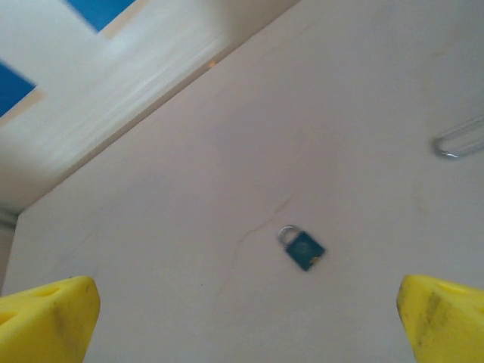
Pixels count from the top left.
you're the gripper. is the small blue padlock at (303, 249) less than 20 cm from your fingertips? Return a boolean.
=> True
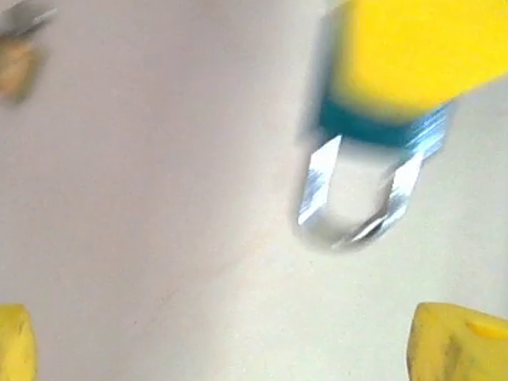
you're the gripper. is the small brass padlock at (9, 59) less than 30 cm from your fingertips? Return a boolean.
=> True
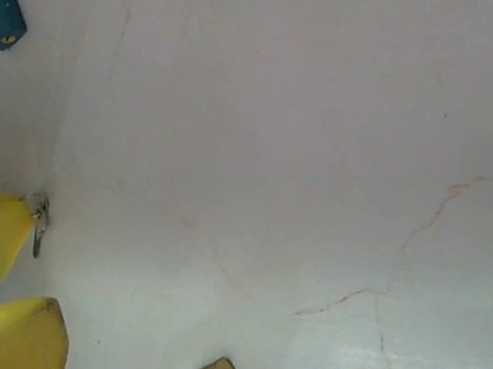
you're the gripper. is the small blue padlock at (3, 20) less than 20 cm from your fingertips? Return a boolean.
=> False
